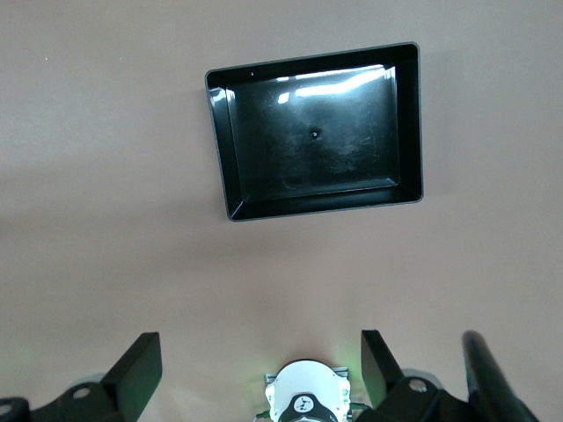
- the camera and the surface at (249,232) less than 2000 mm apart?
- yes
- Do you think the surface at (455,78) or the surface at (545,377) is closer to the camera?
- the surface at (455,78)
- Is it the case that the surface at (196,51) is closer to the camera than the surface at (229,265)?
- yes
- Compare the surface at (355,275) with the surface at (173,408): which one is closer to the camera?
- the surface at (355,275)
- how far apart the surface at (196,51) and the surface at (249,232)
- 341 mm
